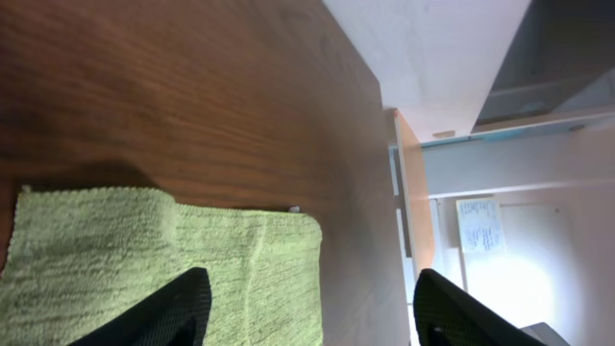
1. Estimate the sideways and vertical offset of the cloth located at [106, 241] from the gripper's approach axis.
left 9.7 cm and down 2.3 cm
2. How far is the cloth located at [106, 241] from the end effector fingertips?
approx 11.1 cm
